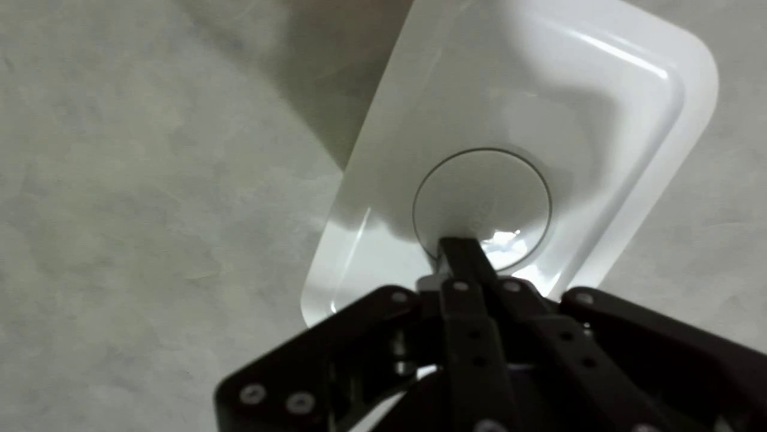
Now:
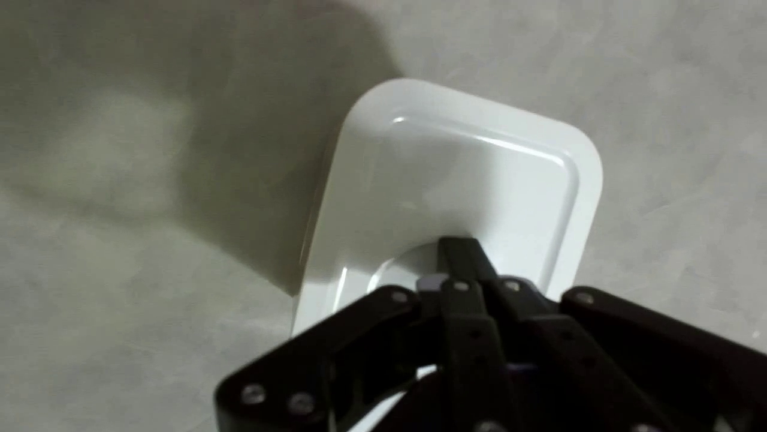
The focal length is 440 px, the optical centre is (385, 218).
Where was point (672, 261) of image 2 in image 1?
[718, 286]
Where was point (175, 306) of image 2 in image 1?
[206, 168]
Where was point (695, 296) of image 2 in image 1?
[730, 329]
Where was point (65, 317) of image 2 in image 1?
[113, 147]
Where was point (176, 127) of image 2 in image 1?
out of view
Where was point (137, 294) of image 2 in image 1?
[176, 146]
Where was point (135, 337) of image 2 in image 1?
[168, 184]
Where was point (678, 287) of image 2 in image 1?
[714, 314]
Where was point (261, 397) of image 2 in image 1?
on the gripper
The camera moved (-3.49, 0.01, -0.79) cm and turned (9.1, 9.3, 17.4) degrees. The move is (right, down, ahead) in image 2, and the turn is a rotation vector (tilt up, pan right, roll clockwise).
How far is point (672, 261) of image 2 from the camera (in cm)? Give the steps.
Match in image 1: (718, 286)
Lens distortion: small
Corrected for the turn = (718, 286) rotated by (-9.1, -9.3, -17.4) degrees = (637, 262)
Disparity in x = 637 - 672 = -35 px
Pixels from centre = 637 - 385 = 252 px
Depth = (focal length · move right - pixels from centre · move ahead) / disparity = (440 · (-3.49) - 252 · (-0.79)) / (-35) = (-1535.6 - (-199.08)) / (-35) = -1336.52 / (-35) = 38.2 cm
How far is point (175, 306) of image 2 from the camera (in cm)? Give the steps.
Match in image 1: (206, 168)
Lens distortion: small
Corrected for the turn = (206, 168) rotated by (-9.1, -9.3, -17.4) degrees = (119, 308)
Disparity in x = 119 - 175 = -56 px
Pixels from centre = 119 - 385 = -266 px
Depth = (focal length · move right - pixels from centre · move ahead) / disparity = (440 · (-3.49) - (-266) · (-0.79)) / (-56) = (-1535.6 - 210.14) / (-56) = -1745.74 / (-56) = 31.2 cm
